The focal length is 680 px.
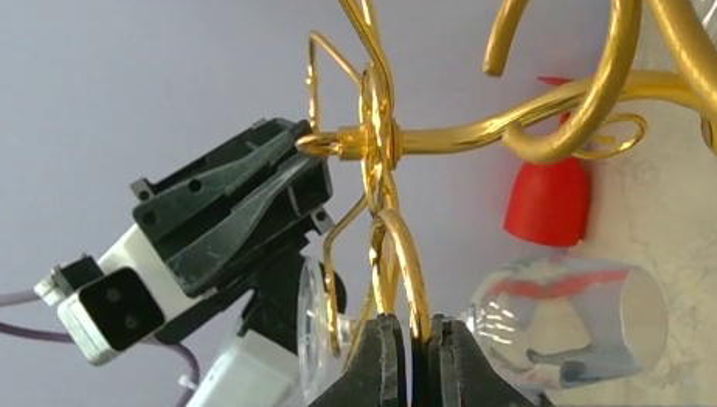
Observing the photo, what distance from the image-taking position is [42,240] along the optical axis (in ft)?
2.25

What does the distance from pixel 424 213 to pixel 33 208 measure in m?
0.39

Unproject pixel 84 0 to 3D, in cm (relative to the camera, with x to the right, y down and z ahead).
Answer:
(-24.2, -18.1, 62.1)

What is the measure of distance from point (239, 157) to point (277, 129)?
2.7 centimetres

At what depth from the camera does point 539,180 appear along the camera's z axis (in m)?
0.68

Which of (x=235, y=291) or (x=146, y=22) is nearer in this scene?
(x=235, y=291)

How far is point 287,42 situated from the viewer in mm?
657

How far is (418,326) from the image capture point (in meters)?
0.12

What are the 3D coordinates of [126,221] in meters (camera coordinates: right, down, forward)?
(-0.225, 0.017, 0.690)

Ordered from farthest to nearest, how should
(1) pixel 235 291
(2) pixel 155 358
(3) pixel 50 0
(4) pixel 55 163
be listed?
(2) pixel 155 358
(4) pixel 55 163
(3) pixel 50 0
(1) pixel 235 291

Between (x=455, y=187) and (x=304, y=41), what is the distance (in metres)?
0.22

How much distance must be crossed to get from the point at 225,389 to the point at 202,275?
0.396 feet

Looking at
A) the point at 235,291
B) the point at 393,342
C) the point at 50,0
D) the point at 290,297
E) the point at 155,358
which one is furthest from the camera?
the point at 155,358

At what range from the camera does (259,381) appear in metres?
0.47

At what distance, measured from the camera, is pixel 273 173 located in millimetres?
383

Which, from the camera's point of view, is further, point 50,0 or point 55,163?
point 55,163

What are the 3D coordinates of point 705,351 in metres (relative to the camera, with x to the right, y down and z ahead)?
(0.275, 0.118, 0.509)

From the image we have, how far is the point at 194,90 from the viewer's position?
659 mm

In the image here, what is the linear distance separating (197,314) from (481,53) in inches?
15.93

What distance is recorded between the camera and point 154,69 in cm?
64.7

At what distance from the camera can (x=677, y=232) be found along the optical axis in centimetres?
55.1

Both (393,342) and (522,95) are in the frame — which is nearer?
(393,342)

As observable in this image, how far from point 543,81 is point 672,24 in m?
0.66
